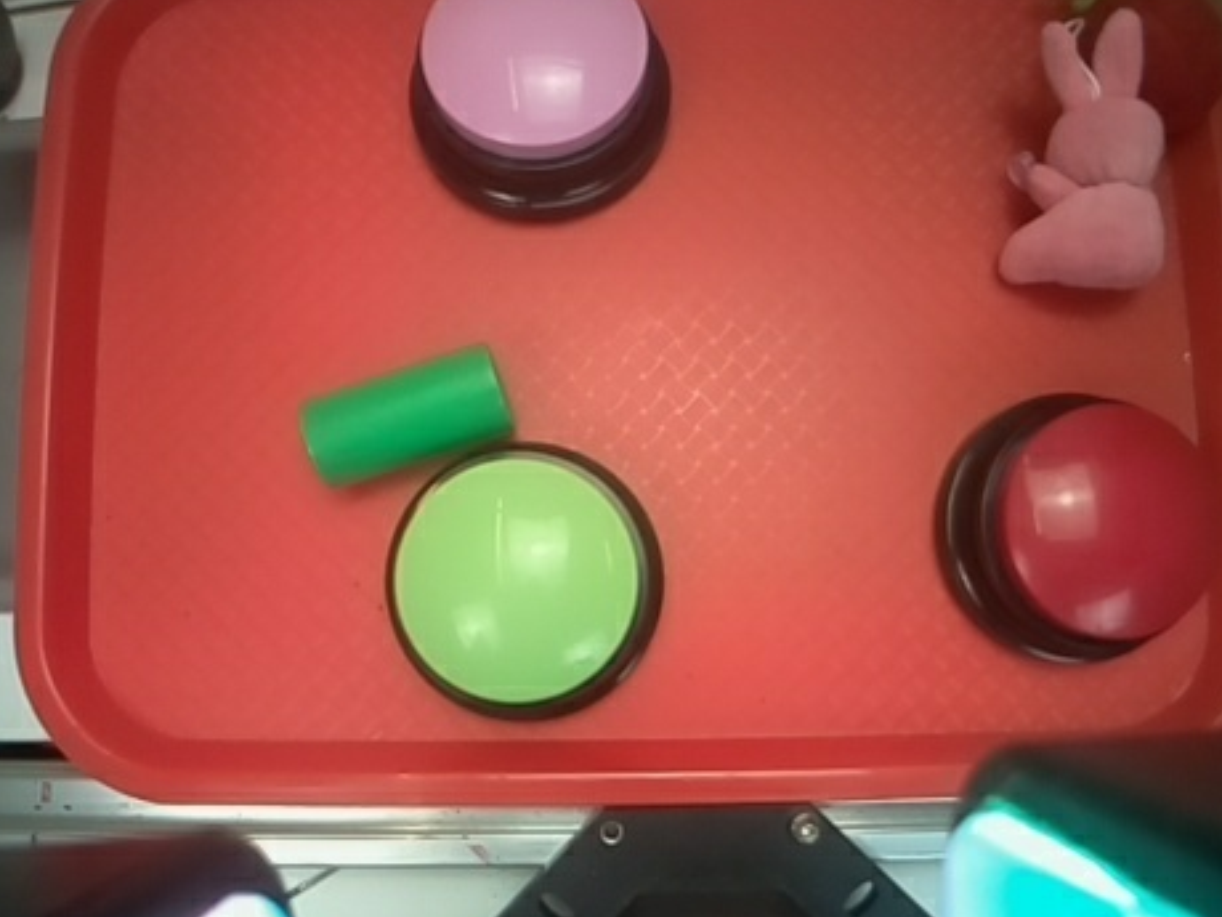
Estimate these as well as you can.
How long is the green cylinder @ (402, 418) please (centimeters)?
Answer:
6.2 cm, roughly.
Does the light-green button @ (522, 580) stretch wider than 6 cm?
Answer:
yes
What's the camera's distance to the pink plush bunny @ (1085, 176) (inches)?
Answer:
Somewhere near 10.5 in.
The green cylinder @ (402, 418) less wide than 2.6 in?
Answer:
yes
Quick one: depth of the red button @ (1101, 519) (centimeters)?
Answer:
About 25.9 cm.
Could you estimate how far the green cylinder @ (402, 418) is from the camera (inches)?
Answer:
It's about 10.3 in away.
